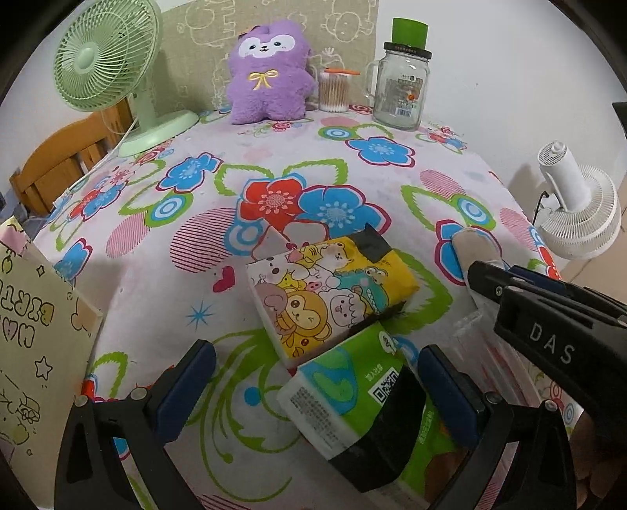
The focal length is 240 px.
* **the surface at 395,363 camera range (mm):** 89
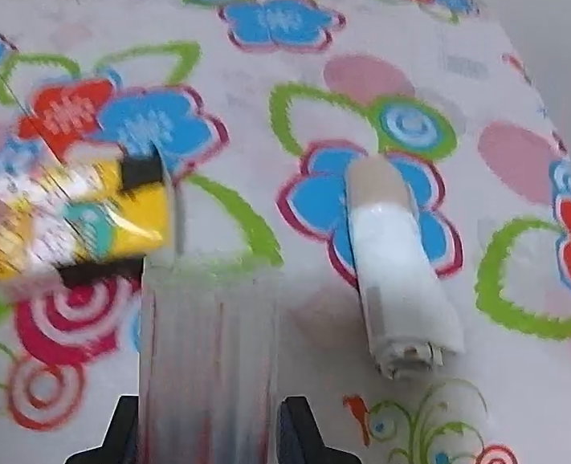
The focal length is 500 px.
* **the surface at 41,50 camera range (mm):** 286
